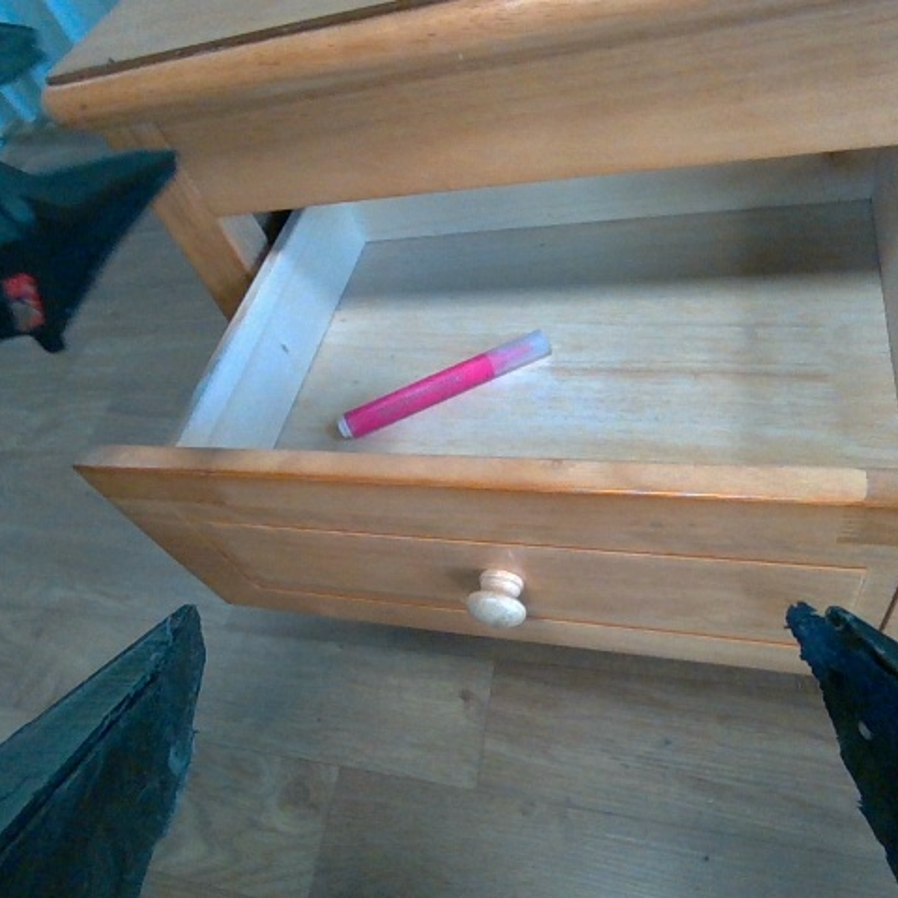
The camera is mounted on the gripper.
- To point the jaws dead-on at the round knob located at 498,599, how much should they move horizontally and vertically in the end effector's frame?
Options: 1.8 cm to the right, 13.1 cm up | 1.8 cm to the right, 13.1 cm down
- 1.8 cm to the right, 13.1 cm down
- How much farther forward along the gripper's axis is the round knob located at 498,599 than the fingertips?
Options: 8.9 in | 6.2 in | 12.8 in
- 6.2 in
